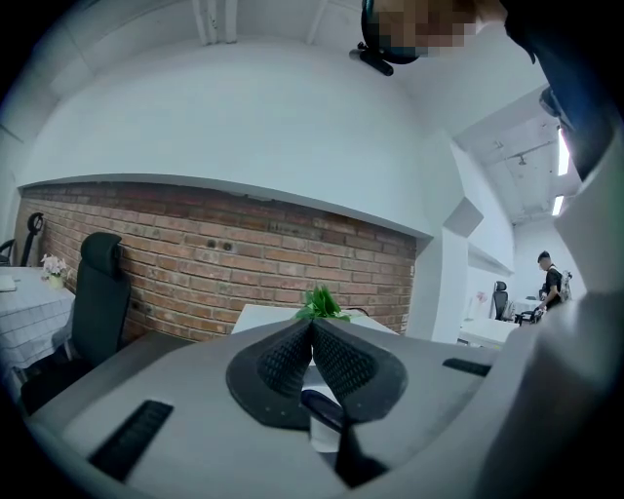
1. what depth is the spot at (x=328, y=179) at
Roughly 55.4 cm.
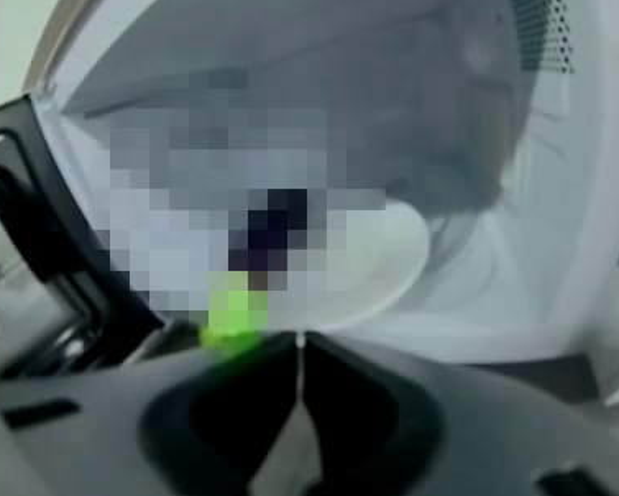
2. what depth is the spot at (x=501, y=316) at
Roughly 10.9 cm.
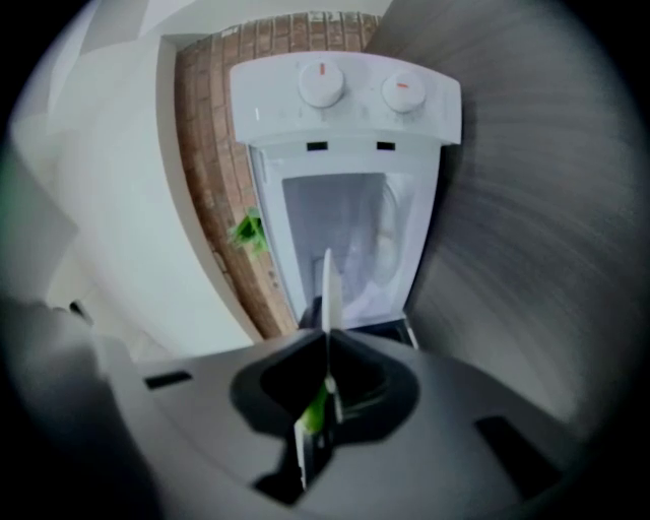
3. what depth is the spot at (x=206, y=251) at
Roughly 53.3 cm.
